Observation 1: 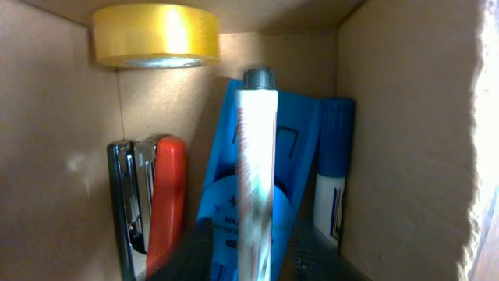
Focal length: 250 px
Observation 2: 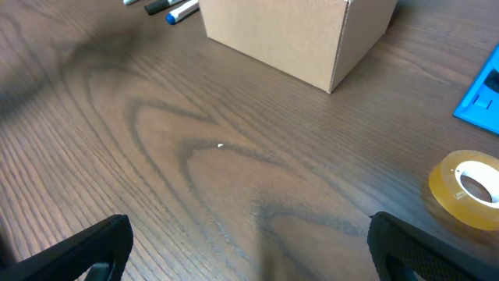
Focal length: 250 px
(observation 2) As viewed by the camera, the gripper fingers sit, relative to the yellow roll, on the left.
